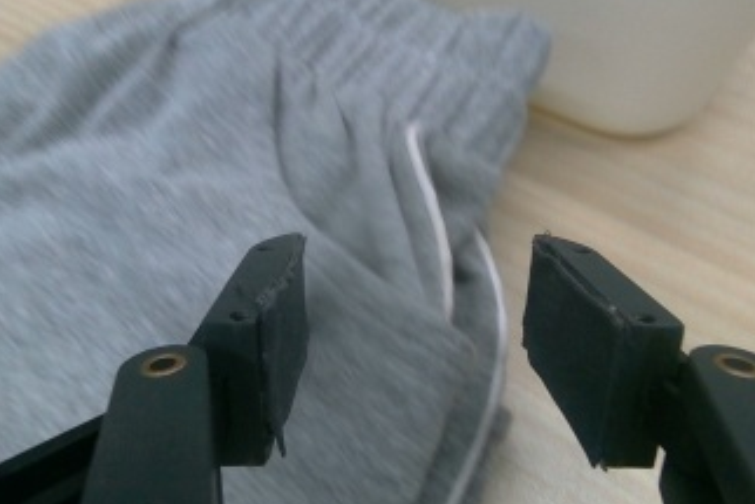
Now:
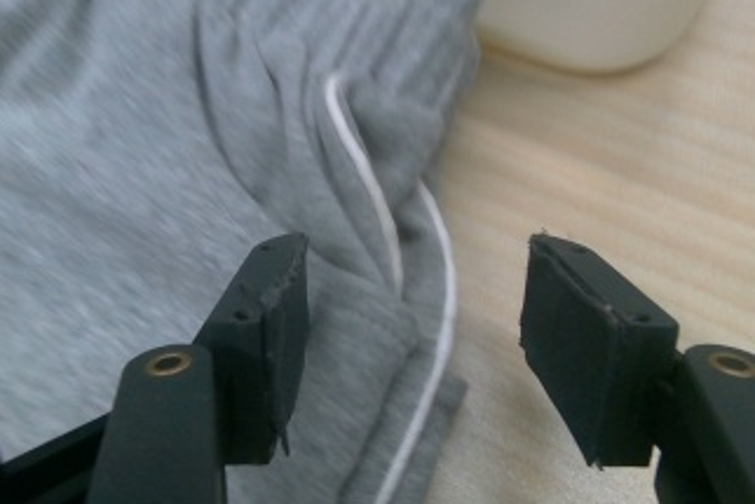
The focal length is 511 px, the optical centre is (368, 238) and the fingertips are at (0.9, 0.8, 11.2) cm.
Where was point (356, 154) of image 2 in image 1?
[426, 187]
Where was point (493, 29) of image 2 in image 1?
[537, 91]
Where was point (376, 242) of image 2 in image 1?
[432, 267]
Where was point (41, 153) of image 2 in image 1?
[121, 176]
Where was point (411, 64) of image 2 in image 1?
[478, 125]
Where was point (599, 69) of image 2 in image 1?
[630, 132]
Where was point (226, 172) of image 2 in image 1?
[289, 200]
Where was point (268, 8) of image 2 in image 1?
[343, 65]
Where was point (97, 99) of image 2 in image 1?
[175, 133]
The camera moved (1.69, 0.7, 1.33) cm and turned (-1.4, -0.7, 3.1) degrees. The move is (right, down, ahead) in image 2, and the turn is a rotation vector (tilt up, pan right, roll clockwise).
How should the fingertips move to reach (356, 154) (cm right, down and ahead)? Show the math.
In image 1: (426, 187)
Lens distortion: small
Without the rotation = (426, 187) rotated by (1.4, 0.7, -3.1) degrees = (429, 171)
Parallax in x = 429 - 356 = 73 px
Pixels from centre = 429 - 368 = 61 px
Depth = (focal length · move right - pixels from centre · move ahead) / parallax = (511 · 1.69 - 61 · 1.33) / 73 = (863.59 - 81.13) / 73 = 782.46 / 73 = 10.7 cm
Right of the camera = (x - centre x) · depth / focal length = (356 - 368) · 10.7 / 511 = -0.3 cm
Down from the camera = (y - centre y) · depth / focal length = (154 - 238) · 10.7 / 511 = -1.8 cm
Offset = (right, down, depth) - fingertips = (-0.3, -1.8, 10.7) - (0.9, 0.8, 11.2) = (-1.2, -2.6, -0.5) cm
If I closed now, would that point be between the fingertips? no
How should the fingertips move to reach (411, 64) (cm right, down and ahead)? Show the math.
In image 1: (478, 125)
Lens distortion: small
Without the rotation = (478, 125) rotated by (1.4, 0.7, -3.1) degrees = (479, 105)
Parallax in x = 479 - 411 = 68 px
Pixels from centre = 479 - 368 = 111 px
Depth = (focal length · move right - pixels from centre · move ahead) / parallax = (511 · 1.69 - 111 · 1.33) / 68 = (863.59 - 147.63) / 68 = 715.96 / 68 = 10.5 cm
Right of the camera = (x - centre x) · depth / focal length = (411 - 368) · 10.5 / 511 = 0.9 cm
Down from the camera = (y - centre y) · depth / focal length = (64 - 238) · 10.5 / 511 = -3.6 cm
Offset = (right, down, depth) - fingertips = (0.9, -3.6, 10.5) - (0.9, 0.8, 11.2) = (0.0, -4.4, -0.7) cm
If I closed now, would that point be between the fingertips? no
